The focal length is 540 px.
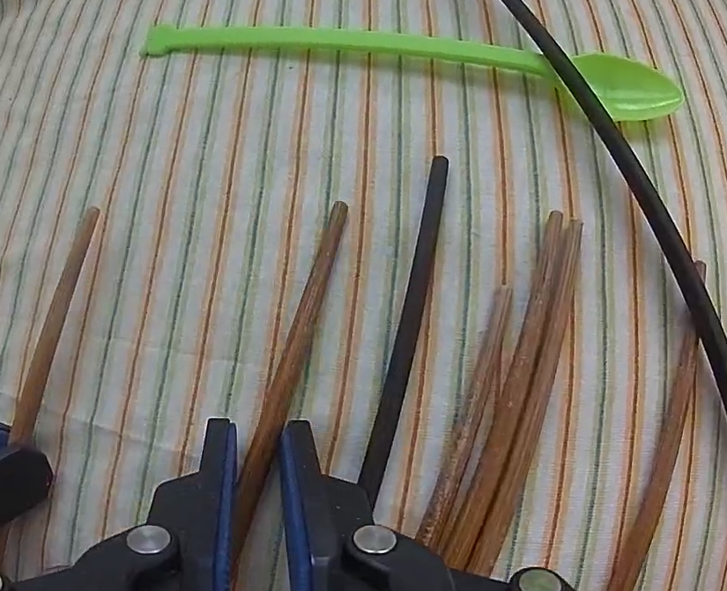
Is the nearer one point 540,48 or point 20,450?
point 20,450

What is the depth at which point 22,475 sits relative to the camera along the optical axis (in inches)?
4.41

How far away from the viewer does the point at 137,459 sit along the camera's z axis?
12.6 cm

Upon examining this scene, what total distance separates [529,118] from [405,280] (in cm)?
6.0

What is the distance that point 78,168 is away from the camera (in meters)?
0.152

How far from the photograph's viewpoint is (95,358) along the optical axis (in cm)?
13.4

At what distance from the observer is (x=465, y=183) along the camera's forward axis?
140 millimetres

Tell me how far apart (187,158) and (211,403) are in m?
0.072

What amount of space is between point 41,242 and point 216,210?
2.31 inches

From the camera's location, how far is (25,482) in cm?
11.3

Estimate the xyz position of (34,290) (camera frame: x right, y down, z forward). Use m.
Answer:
(-0.098, -0.001, 0.141)

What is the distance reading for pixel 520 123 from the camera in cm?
14.4

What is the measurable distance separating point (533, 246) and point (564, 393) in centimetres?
3.7

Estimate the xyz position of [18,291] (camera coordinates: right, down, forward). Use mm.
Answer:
(-104, -1, 141)

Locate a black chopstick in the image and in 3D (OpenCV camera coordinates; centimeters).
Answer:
(411,315), at (1.2, 0.5, 13.1)

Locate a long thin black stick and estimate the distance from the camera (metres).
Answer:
(640,190), 0.126 metres

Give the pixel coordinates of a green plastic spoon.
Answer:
(377, 43)

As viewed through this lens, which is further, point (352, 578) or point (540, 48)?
point (540, 48)

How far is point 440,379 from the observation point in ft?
0.419

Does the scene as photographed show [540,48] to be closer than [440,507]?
No
